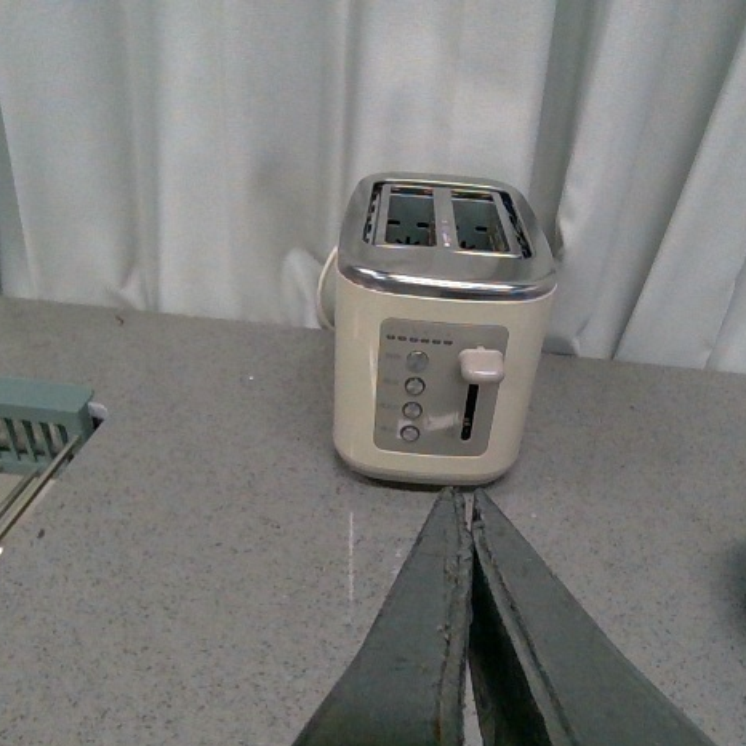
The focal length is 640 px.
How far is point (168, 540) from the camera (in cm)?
44.9
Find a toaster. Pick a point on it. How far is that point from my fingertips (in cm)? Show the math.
Where the fingertips would meet: pixel (459, 509), depth ~ 10.2 cm
Toaster: pixel (407, 268), depth ~ 40.7 cm
Forward = object depth - fingertip depth = 40.7 - 10.2 = 30.5 cm
Right of the fingertips ~ -0.2 cm
Down from the fingertips ~ -9.8 cm
Total distance = sqrt(forward**2 + right**2 + down**2) = sqrt(30.5**2 + (-0.2)**2 + (-9.8)**2) = 32.0 cm
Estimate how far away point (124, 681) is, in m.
0.36
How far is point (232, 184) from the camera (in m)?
0.64
